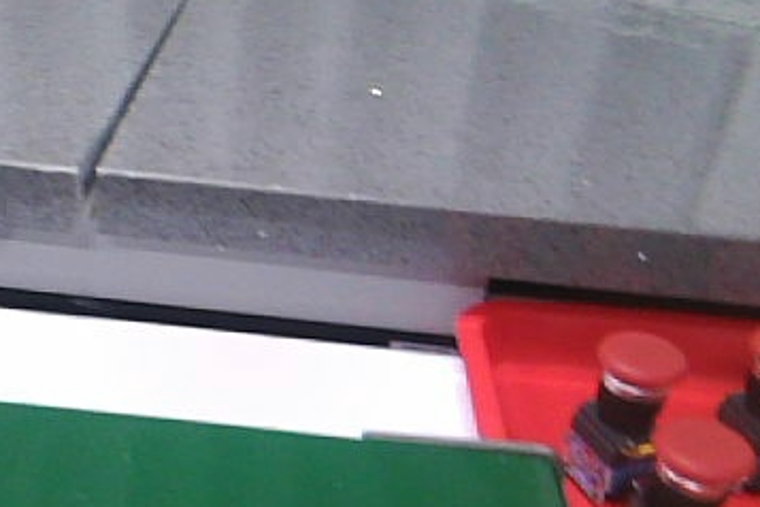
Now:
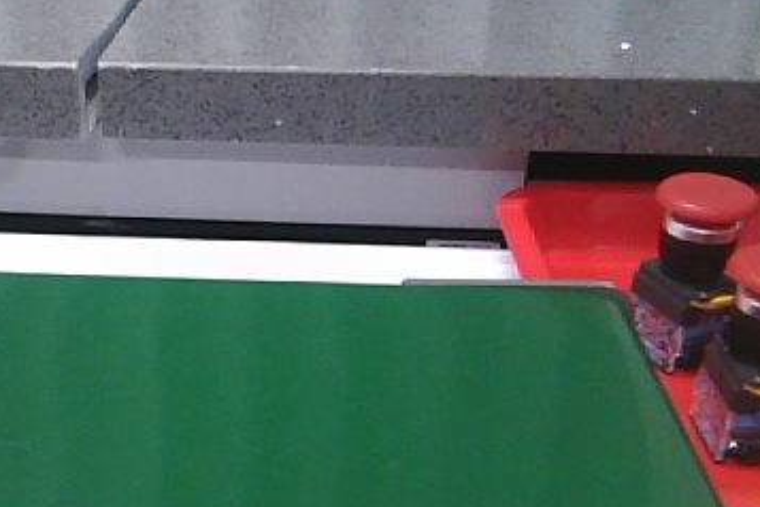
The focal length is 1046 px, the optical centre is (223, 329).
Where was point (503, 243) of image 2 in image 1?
[459, 353]
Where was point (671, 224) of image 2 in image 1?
[608, 378]
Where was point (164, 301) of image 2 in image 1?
[145, 442]
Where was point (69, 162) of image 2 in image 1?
[62, 249]
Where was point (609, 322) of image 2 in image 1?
[540, 493]
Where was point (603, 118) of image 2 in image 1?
[559, 254]
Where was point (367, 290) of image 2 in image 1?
[328, 442]
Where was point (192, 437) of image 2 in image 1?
out of view
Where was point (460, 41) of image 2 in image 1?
[435, 164]
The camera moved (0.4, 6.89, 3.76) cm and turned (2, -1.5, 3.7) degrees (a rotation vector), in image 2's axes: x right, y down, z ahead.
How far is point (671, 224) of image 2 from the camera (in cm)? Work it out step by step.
Same point in image 1: (608, 378)
Lens distortion: small
With the camera's turn undone = (608, 378) rotated by (-2, 1.5, -3.7) degrees = (644, 389)
Parallax in y = 389 - 224 = 165 px
Pixels from centre = 389 - 329 = 60 px
Depth = (focal length * move down - pixels from centre * move ahead) / parallax = (1046 * 6.89 - 60 * 3.76) / 165 = (7206.94 - 225.6) / 165 = 6981.34 / 165 = 42.3 cm
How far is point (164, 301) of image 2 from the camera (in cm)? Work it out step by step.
Same point in image 1: (145, 442)
Lens distortion: small
With the camera's turn undone = (145, 442) rotated by (-2, 1.5, -3.7) degrees = (181, 483)
Parallax in y = 483 - 301 = 182 px
Pixels from centre = 483 - 329 = 154 px
Depth = (focal length * move down - pixels from centre * move ahead) / parallax = (1046 * 6.89 - 154 * 3.76) / 182 = (7206.94 - 579.04) / 182 = 6627.9 / 182 = 36.4 cm
